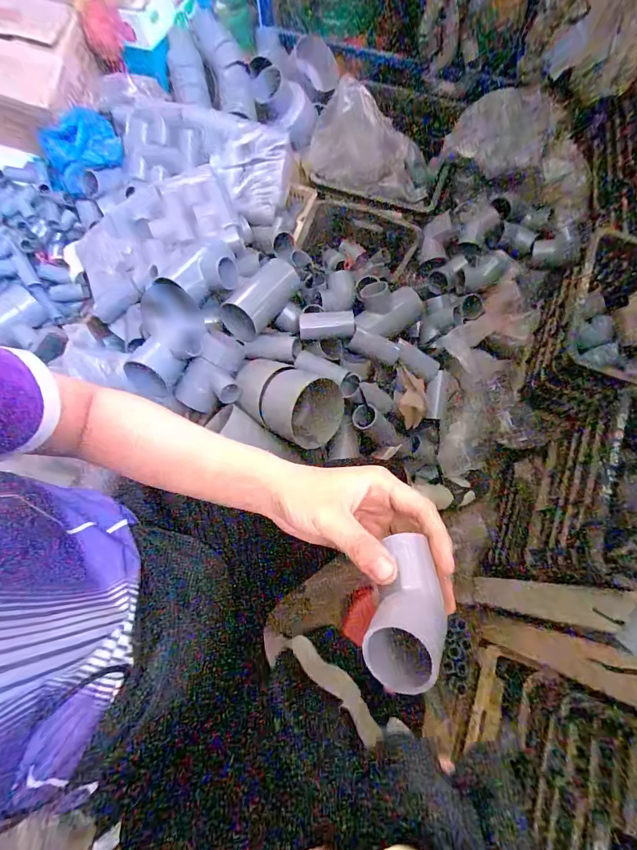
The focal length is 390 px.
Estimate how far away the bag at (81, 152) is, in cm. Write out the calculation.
Endpoints: (48, 177), (113, 126)
Actual span ~ 22.9 cm
Apparent span = sqrt((113 - 48)**2 + (177 - 126)**2) = 83 px
Distance = focal length * actual span / apparent span = 390 * 22.9 / 83 = 107.6 cm
